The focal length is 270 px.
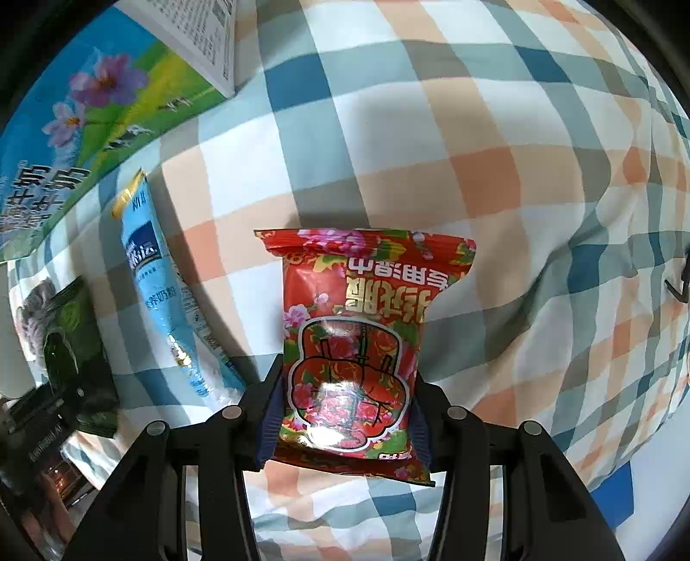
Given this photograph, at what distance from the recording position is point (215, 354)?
0.414 feet

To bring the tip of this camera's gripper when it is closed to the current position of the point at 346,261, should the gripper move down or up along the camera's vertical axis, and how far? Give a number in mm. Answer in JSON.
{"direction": "up", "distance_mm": 47}

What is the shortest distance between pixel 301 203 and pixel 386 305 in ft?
0.198

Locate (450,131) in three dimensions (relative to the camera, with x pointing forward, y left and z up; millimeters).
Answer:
(99, -49, 74)

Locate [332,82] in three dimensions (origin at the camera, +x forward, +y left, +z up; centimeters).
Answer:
(10.0, 0.6, 10.3)

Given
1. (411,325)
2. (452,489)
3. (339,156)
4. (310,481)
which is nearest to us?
(452,489)

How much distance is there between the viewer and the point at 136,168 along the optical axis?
4.40 inches

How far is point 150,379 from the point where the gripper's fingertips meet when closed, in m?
0.134

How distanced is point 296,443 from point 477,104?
0.174m

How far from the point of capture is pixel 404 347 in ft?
0.286

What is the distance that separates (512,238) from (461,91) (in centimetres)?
7.7

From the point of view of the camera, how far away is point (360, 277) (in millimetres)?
87

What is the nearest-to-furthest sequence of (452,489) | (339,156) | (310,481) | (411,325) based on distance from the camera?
(452,489) → (411,325) → (339,156) → (310,481)

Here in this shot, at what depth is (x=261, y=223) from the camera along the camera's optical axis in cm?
11.5

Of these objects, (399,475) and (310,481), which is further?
(310,481)

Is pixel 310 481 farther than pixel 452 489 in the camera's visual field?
Yes

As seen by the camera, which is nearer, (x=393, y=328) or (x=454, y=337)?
(x=393, y=328)

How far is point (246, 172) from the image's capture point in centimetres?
11.1

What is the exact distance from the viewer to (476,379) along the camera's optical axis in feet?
0.391

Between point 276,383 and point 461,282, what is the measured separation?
8.7cm

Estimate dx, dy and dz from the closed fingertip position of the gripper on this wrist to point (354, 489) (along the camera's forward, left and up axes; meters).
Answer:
(0.011, -0.005, -0.091)

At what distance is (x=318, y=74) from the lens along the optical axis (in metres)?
0.099

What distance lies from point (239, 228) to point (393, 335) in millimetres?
84

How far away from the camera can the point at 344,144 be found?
10.5 cm

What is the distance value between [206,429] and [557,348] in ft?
0.564

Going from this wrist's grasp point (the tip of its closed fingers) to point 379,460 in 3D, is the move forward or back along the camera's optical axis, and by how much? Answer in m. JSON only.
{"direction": "back", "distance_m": 0.037}

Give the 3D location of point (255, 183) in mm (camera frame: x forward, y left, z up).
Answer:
(112, 42, 52)
